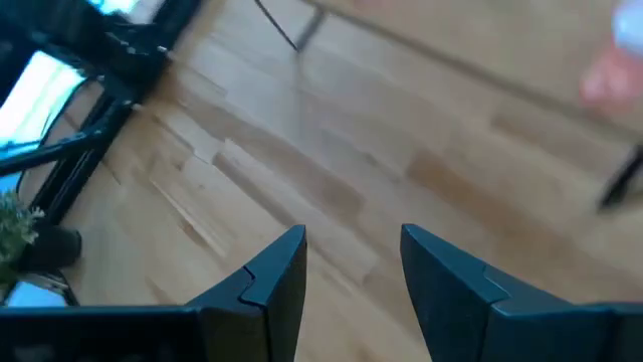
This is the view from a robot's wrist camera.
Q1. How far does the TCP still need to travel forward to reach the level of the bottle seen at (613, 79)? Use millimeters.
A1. Approx. 97 millimeters.

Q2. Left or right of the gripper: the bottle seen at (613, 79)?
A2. Right, judging by the image.

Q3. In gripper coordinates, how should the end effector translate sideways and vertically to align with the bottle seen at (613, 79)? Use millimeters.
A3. Move the gripper 152 millimeters to the right and 45 millimeters up.

